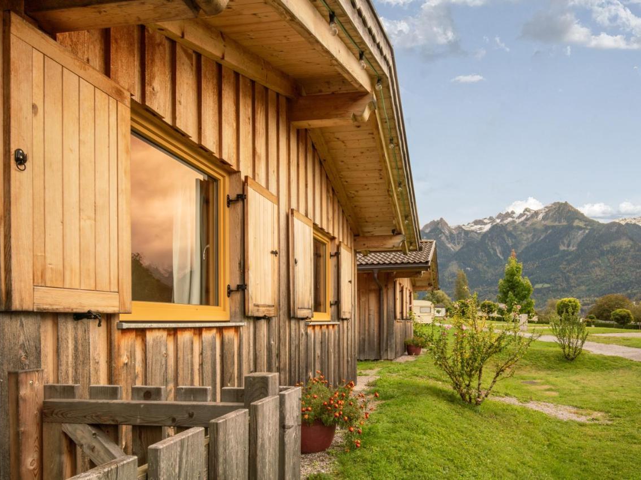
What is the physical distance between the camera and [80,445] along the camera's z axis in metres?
2.13

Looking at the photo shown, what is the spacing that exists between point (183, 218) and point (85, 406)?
2.13 meters

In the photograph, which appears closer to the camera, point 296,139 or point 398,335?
point 296,139

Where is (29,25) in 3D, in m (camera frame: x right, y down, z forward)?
(-1.17, -0.87, 2.33)

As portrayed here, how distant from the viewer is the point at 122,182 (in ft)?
9.71

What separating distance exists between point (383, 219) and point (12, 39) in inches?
327

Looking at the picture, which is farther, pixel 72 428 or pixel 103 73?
pixel 103 73

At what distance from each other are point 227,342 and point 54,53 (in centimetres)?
256

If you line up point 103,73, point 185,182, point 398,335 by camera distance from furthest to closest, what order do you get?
point 398,335, point 185,182, point 103,73

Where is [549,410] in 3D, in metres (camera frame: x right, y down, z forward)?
(3.87, 2.89, 9.82)

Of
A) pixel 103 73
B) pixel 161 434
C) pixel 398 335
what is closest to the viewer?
pixel 161 434

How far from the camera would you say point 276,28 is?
14.5 ft

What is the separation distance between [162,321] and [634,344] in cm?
2140

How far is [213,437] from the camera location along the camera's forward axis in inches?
60.6

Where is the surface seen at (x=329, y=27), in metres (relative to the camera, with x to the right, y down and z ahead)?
(0.07, -1.54, 4.19)

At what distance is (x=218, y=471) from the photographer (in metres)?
1.54

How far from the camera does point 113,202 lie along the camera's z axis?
2871 millimetres

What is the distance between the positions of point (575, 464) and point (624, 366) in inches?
394

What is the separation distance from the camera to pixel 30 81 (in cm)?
232

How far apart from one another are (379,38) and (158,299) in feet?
10.1

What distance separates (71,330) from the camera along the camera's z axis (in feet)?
8.45

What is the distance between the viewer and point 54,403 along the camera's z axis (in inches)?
86.0

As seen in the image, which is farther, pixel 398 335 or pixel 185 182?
pixel 398 335
